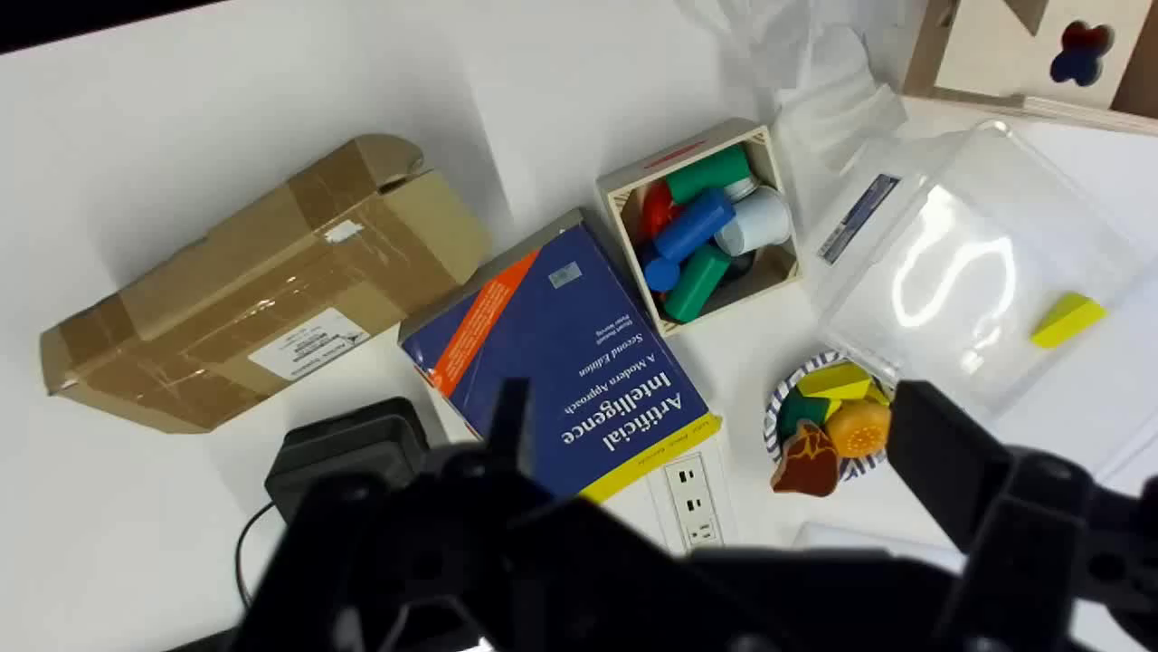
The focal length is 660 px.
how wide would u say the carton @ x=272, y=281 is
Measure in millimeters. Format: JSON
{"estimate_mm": 128}
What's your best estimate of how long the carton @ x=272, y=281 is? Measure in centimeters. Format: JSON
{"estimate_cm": 29.5}
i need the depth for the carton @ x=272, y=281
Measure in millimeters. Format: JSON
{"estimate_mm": 445}
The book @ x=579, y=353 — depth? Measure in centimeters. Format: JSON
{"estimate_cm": 55.2}
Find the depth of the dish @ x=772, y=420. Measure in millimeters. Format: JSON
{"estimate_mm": 616}
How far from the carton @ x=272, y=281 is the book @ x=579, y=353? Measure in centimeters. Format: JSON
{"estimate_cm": 23.7}
